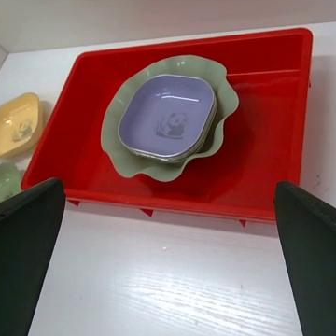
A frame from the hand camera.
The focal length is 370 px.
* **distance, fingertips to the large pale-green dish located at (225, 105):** 15.9 in
